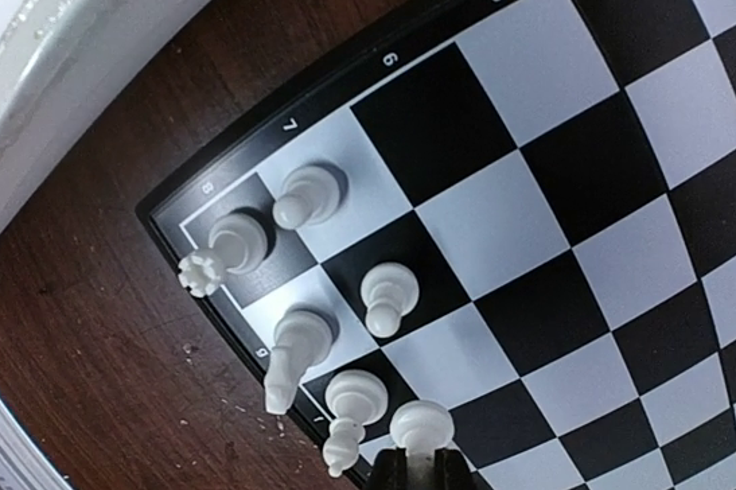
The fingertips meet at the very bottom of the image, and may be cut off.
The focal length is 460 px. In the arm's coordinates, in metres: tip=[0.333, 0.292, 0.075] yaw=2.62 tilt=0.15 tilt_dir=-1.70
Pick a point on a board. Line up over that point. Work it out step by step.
Board: at (583, 136)
Where the gripper would land: (419, 467)
Gap right in the image: about 0.042 m
Gap up in the image: about 0.069 m
Image right, in the arm's axes = (cos(yaw), sin(yaw)) = (cos(2.62), sin(2.62)) = (-0.867, 0.498)
Image up, in the arm's axes = (-sin(yaw), cos(yaw)) = (-0.498, -0.867)
Move = gap right * image right + gap up * image up = 0.042 * (-0.867, 0.498) + 0.069 * (-0.498, -0.867) = (-0.071, -0.039) m
Target = tip + move = (0.333, 0.292) + (-0.071, -0.039) = (0.262, 0.253) m
Distance to move = sqrt((-0.071)^2 + (-0.039)^2) = 0.081 m
Lined up already (within 0.02 m)? 0.081 >= 0.02, so no
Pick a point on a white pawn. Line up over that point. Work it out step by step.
White pawn: at (355, 396)
Where the gripper would land: (419, 467)
Gap right in the image: about -0.021 m
Gap up in the image: about -0.005 m (as if seen from straight overhead; perspective puts the point's pixel above the landing spot)
Image right, in the arm's axes = (cos(yaw), sin(yaw)) = (cos(2.62), sin(2.62)) = (-0.867, 0.498)
Image up, in the arm's axes = (-sin(yaw), cos(yaw)) = (-0.498, -0.867)
Move = gap right * image right + gap up * image up = -0.021 * (-0.867, 0.498) + (-0.005) * (-0.498, -0.867) = (0.021, -0.006) m
Target = tip + move = (0.333, 0.292) + (0.021, -0.006) = (0.354, 0.286) m
Distance to move = sqrt(0.021^2 + (-0.006)^2) = 0.022 m
Lined up already (within 0.02 m)? 0.022 >= 0.02, so no
